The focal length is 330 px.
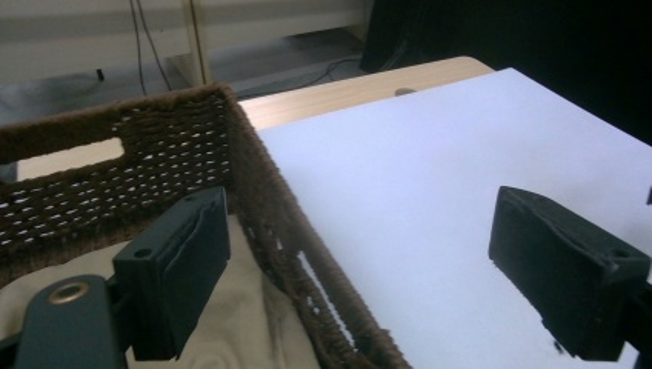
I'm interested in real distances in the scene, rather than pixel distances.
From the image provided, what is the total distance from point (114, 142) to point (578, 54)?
3.921 ft

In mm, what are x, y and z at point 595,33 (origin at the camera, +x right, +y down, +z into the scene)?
(749, -422, 921)

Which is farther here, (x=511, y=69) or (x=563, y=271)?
(x=511, y=69)

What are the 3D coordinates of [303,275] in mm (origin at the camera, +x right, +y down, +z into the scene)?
(-16, 63, 233)

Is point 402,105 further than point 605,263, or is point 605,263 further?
point 402,105

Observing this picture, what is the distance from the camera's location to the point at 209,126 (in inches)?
11.83

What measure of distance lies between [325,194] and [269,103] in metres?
0.213

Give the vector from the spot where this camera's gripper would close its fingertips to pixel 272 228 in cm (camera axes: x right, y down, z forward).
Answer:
(-5.1, 2.6, 14.4)

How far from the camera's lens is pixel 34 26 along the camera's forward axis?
1.051 m

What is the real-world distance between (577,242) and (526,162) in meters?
0.449

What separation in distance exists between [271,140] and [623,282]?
39.5 cm

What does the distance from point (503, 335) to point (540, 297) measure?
0.253 m

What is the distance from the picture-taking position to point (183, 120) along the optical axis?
28.2 cm

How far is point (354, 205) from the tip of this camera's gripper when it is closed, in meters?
0.255

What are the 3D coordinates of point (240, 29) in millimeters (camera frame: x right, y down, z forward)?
(-378, -683, 1465)

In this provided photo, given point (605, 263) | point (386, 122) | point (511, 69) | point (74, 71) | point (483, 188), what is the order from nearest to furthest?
point (605, 263) < point (483, 188) < point (386, 122) < point (511, 69) < point (74, 71)

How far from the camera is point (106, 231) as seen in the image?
0.302m

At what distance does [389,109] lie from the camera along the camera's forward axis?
0.505 meters

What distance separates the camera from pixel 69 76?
62.16 inches

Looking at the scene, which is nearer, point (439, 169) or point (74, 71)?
point (439, 169)

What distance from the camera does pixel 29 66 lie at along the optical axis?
3.650 feet

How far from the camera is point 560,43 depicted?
1011mm

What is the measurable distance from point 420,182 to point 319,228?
0.474 feet

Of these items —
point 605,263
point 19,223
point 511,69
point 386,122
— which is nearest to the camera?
point 605,263

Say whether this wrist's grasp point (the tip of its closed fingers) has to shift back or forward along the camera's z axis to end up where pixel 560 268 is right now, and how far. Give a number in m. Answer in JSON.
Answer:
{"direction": "back", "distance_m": 0.043}

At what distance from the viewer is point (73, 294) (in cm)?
6.0

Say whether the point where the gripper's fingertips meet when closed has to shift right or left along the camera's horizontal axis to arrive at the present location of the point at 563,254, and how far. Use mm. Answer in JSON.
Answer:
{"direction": "right", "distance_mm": 40}
